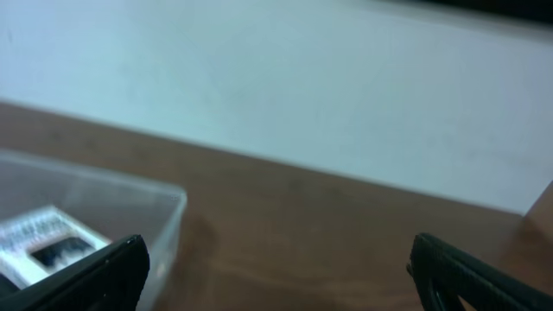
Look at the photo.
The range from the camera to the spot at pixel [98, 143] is 0.611 m.
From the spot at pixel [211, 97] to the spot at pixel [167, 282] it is 0.404 m.
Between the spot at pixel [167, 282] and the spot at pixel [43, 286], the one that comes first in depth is the spot at pixel [43, 286].
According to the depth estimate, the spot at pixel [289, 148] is 0.653 m from the camera.
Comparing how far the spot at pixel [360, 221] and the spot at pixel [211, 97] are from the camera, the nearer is the spot at pixel [360, 221].
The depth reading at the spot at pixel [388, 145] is 0.617 m.
